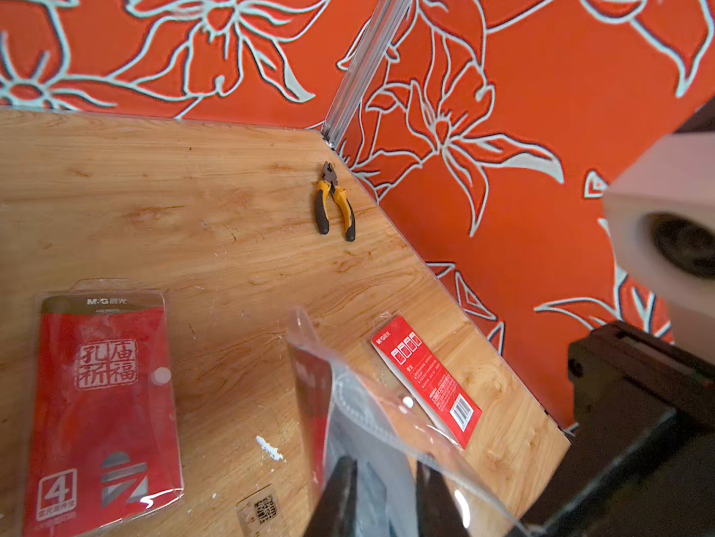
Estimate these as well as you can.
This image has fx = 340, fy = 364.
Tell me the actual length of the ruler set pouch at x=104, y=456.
Looks like 164 millimeters.

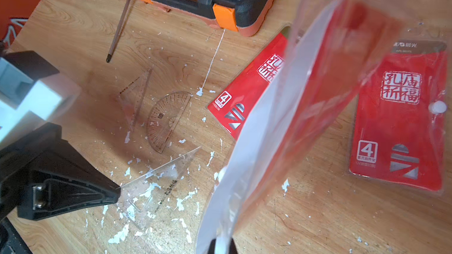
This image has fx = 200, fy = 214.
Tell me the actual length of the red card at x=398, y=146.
Looks like 165 millimeters.

